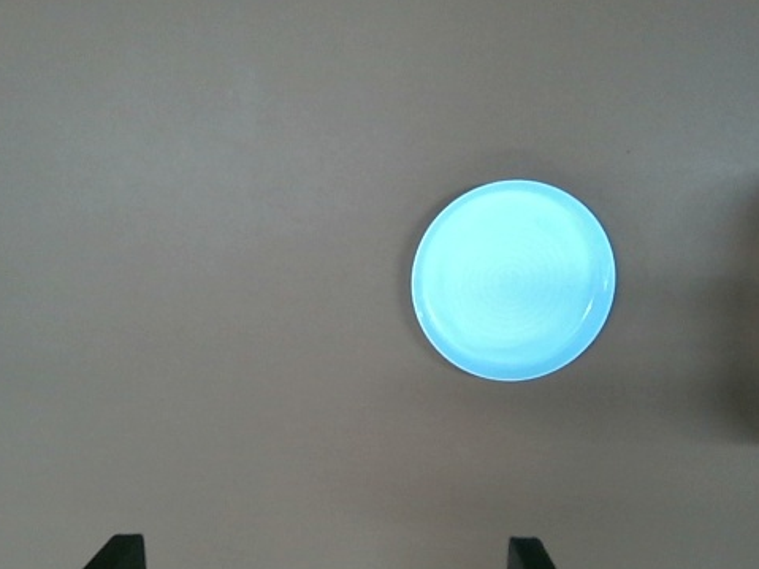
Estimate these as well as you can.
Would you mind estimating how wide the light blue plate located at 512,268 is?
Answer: 18.5 centimetres
